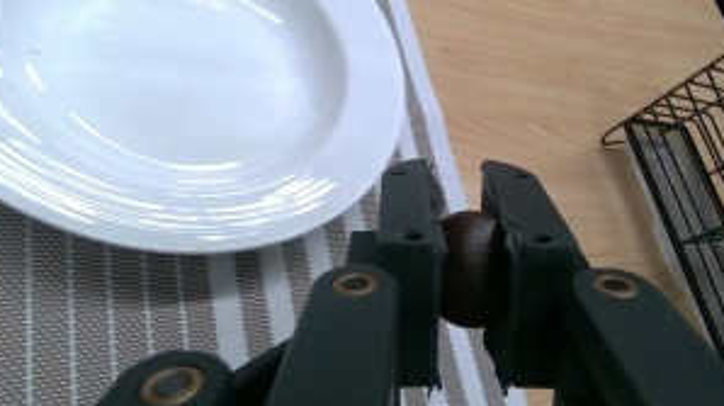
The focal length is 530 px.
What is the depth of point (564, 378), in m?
0.085
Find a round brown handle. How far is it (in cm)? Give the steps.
Location: (465, 271)
Endpoints: (473, 210), (473, 326)
Apparent span = 326 - 210 = 116 px
Physical span ~ 2.2 cm
Depth = focal length * physical span / apparent span = 530 * 2.2 / 116 = 10.1 cm
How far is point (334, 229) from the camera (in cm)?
26.5
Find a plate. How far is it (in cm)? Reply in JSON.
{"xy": [146, 69], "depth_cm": 24.3}
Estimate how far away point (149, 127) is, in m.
0.233
